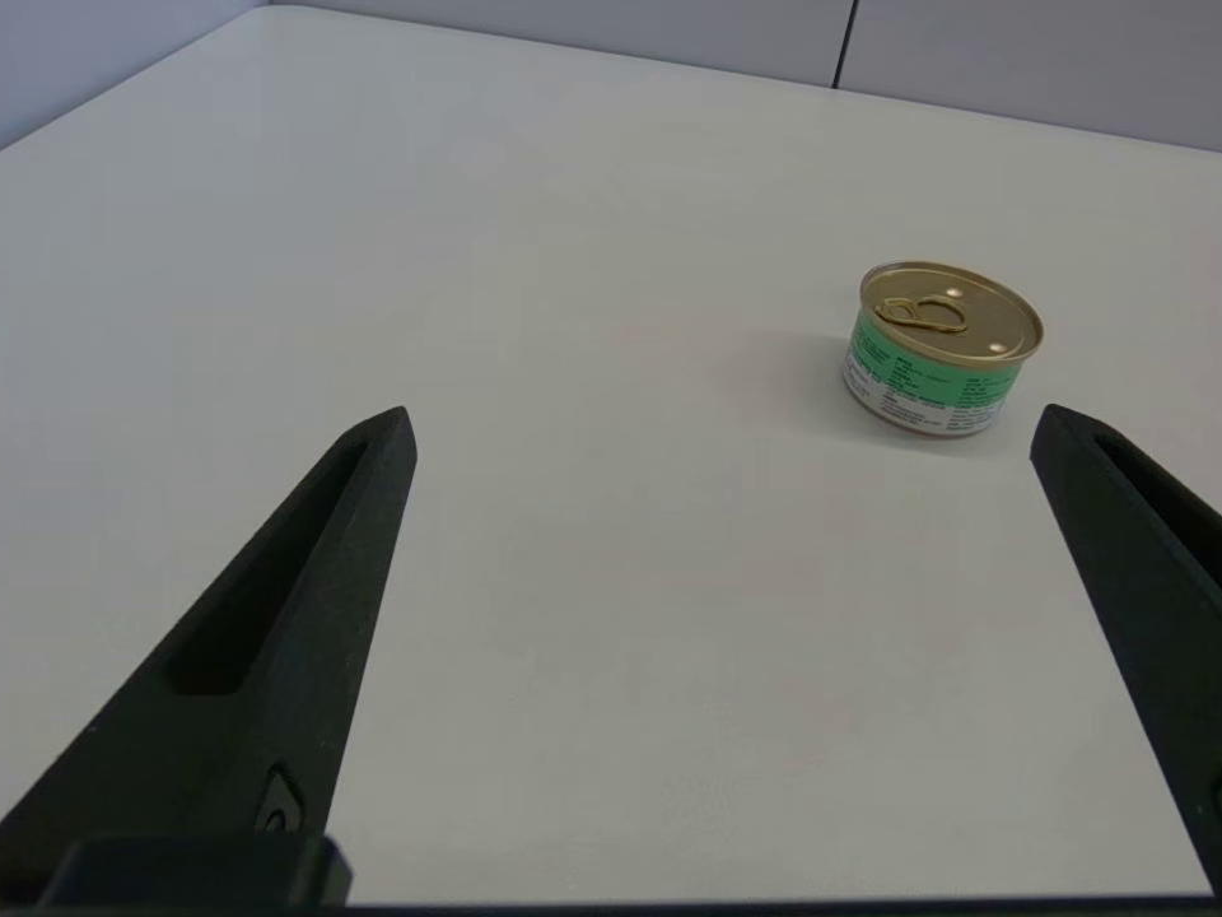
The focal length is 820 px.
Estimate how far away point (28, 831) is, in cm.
6.1
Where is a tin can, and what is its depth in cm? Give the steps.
Pixel: (947, 348)
Opposite edges: (853, 327), (1019, 373)
Size in the image = sqrt((1019 - 853)**2 + (373 - 327)**2) = 172 px
True size ~ 5.9 cm
Distance from the camera = focal length * true size / size in the image = 820 * 5.9 / 172 = 28.1 cm
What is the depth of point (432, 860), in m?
0.17
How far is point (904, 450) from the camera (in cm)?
29.2
